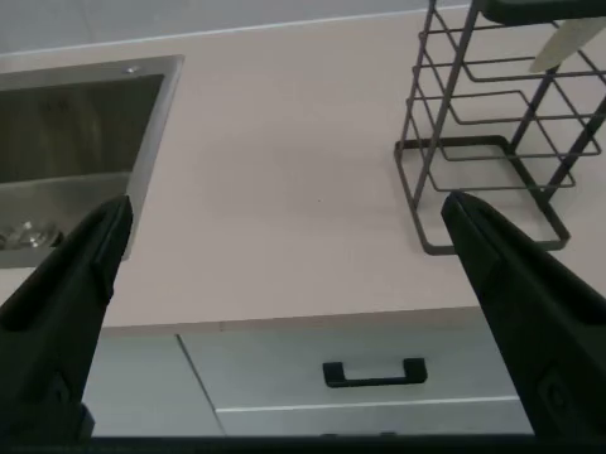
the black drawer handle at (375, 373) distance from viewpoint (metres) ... 0.432
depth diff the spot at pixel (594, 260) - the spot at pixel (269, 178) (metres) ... -0.074
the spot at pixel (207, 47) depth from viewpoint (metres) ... 0.655
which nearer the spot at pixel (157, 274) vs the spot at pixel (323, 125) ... spot at pixel (157, 274)
